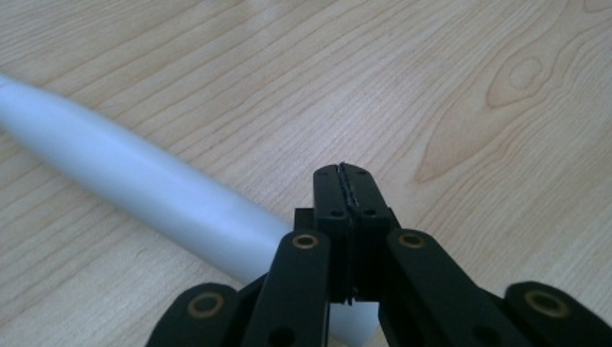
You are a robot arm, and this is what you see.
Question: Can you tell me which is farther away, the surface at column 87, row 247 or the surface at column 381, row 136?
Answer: surface at column 381, row 136

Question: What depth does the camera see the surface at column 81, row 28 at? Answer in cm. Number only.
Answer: 14.0

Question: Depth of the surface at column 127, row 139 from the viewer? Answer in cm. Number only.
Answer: 11.6

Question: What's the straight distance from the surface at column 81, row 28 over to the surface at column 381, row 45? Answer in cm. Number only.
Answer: 14.0

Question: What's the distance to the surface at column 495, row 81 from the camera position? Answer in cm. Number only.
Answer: 15.6

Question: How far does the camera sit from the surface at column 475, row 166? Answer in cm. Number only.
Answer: 14.0

